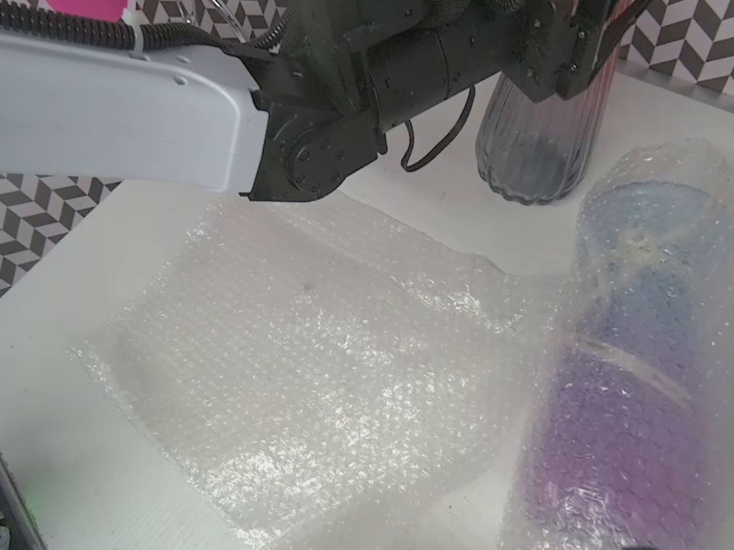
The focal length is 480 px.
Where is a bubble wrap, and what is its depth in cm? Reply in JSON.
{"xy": [321, 361], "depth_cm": 42.7}
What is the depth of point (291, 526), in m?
0.37
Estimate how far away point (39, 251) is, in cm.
60.6
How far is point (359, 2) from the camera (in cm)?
23.5
